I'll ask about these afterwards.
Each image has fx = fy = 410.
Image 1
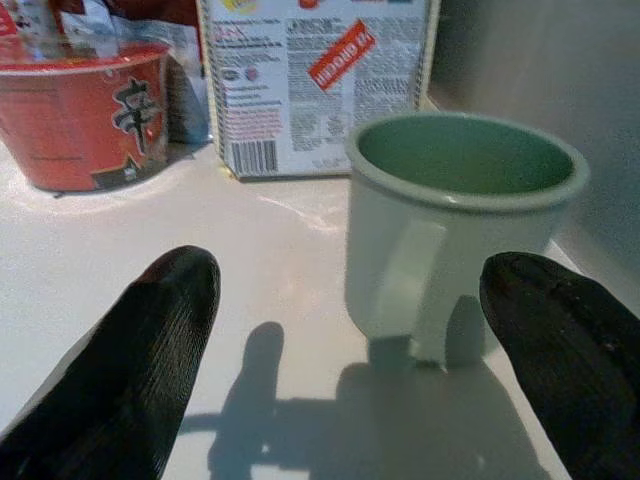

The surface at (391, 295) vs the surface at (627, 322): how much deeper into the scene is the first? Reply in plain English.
In this image, the surface at (391, 295) is behind the surface at (627, 322) by roughly 6.9 centimetres.
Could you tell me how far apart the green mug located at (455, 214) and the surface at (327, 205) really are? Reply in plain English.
Taking depth into account, the green mug located at (455, 214) and the surface at (327, 205) are 15.8 centimetres apart.
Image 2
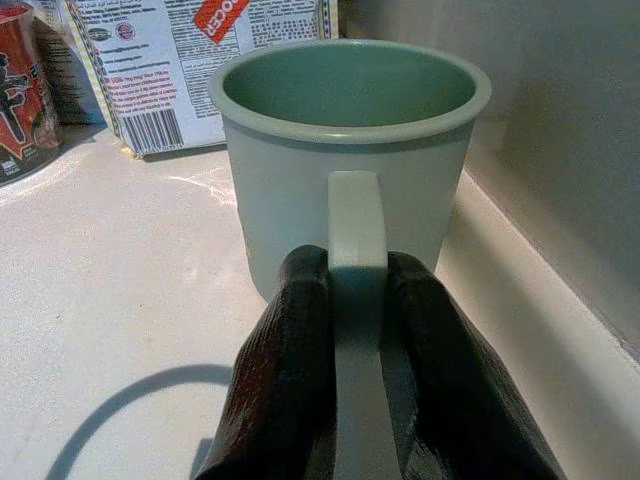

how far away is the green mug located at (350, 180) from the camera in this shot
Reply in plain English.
From the lens, the green mug located at (350, 180) is about 10.1 centimetres away.
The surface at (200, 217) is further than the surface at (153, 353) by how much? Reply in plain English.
How much farther the surface at (200, 217) is than the surface at (153, 353) from the camera: 6.5 centimetres.
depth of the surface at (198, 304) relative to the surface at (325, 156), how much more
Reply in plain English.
The front-to-back separation from the surface at (325, 156) back to the surface at (198, 304) is 6.0 centimetres.
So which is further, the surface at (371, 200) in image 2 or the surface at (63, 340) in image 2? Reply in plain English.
Of the surface at (371, 200) in image 2 and the surface at (63, 340) in image 2, the more distant from the viewpoint is the surface at (63, 340) in image 2.
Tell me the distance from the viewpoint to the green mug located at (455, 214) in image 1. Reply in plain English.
In camera coordinates, the green mug located at (455, 214) in image 1 has a depth of 11.3 centimetres.
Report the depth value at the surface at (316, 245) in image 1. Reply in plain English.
The distance from the camera to the surface at (316, 245) in image 1 is 23.0 centimetres.
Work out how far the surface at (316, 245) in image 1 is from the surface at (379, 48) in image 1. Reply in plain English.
The Euclidean distance from the surface at (316, 245) in image 1 to the surface at (379, 48) in image 1 measures 12.7 centimetres.
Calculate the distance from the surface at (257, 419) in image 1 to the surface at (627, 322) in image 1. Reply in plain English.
Measured in 3D, the distance from the surface at (257, 419) in image 1 to the surface at (627, 322) in image 1 is 11.7 centimetres.
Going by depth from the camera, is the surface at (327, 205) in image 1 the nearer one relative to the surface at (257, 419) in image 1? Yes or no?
no
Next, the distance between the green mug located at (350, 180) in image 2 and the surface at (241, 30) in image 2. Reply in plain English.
The green mug located at (350, 180) in image 2 and the surface at (241, 30) in image 2 sit about 16.3 centimetres from each other.
